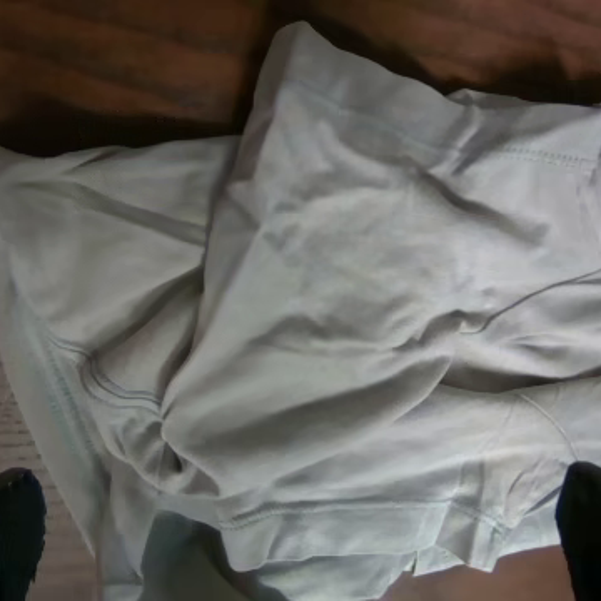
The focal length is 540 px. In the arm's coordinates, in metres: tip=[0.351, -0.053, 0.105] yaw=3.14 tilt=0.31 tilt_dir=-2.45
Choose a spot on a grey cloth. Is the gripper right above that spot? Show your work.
Grey cloth: at (419, 301)
Where the gripper would land: (223, 333)
Gap right in the picture ≈ 0.071 m
Gap up in the picture ≈ 0.007 m
Picture right, in the arm's axes = (cos(yaw), sin(yaw)) = (cos(3.14), sin(3.14)) = (-1.000, 0.002)
Picture up, in the arm's axes = (-sin(yaw), cos(yaw)) = (-0.002, -1.000)
Move = gap right × picture right + gap up × picture up = 0.071 × (-1.000, 0.002) + 0.007 × (-0.002, -1.000) = (-0.071, -0.007) m
New position = tip + move = (0.351, -0.053) + (-0.071, -0.007) = (0.280, -0.060) m
Length of the move = √((-0.071)² + (-0.007)²) = 0.071 m
Lined up (within 0.02 m)? 0.071 ≥ 0.02, so no
